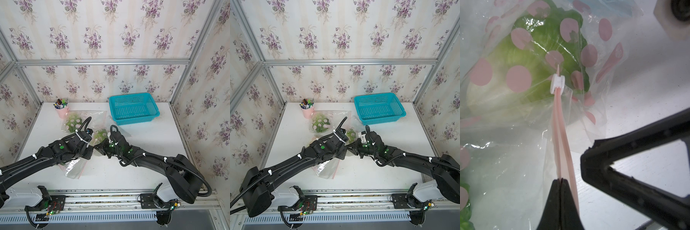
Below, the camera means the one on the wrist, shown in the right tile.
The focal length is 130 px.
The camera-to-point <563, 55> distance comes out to 5.8 inches.
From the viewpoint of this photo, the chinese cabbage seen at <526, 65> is 5.0 inches away.
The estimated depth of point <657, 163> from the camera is 10.4 inches.
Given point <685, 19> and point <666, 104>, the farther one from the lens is point <666, 104>.
